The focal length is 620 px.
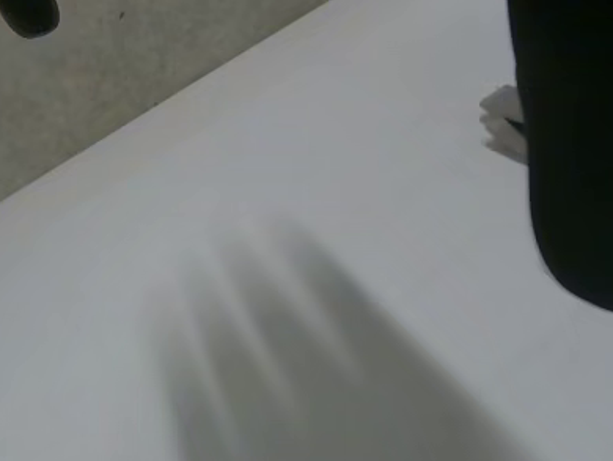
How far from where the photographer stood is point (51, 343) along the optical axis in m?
0.362

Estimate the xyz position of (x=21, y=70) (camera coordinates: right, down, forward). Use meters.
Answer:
(-0.293, -0.164, 0.609)

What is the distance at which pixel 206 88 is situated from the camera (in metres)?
0.630

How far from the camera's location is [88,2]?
0.605 metres

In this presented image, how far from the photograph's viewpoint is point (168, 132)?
1.869ft

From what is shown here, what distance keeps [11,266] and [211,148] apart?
18.6 centimetres

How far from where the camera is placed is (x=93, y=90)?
2.103ft

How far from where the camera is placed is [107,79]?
642 millimetres

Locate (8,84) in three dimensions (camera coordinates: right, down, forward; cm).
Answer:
(-30.7, -15.0, 61.0)

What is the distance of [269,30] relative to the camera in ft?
2.234

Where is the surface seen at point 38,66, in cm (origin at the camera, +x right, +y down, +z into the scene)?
(-27.7, -16.8, 61.3)

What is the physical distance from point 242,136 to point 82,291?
171 mm

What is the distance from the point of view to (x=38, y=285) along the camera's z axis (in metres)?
0.435

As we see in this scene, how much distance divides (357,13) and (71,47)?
0.973ft

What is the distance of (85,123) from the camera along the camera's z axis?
653 mm

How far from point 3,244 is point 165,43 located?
0.879 feet
